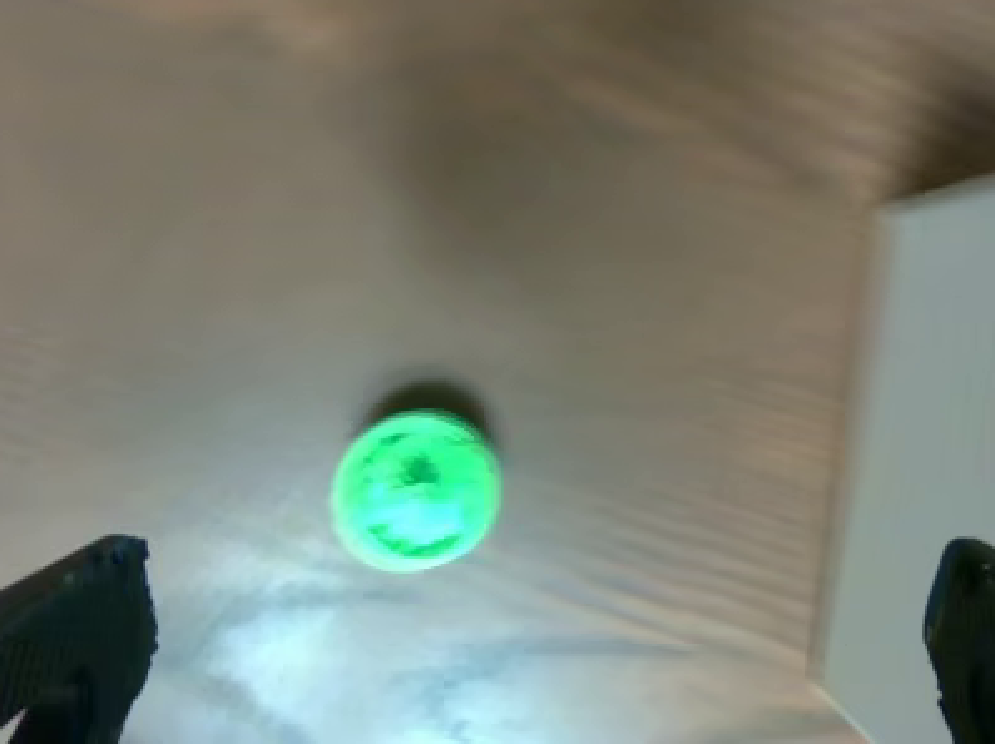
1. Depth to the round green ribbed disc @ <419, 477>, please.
27.1 cm, roughly.
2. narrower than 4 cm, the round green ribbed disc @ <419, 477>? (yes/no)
no
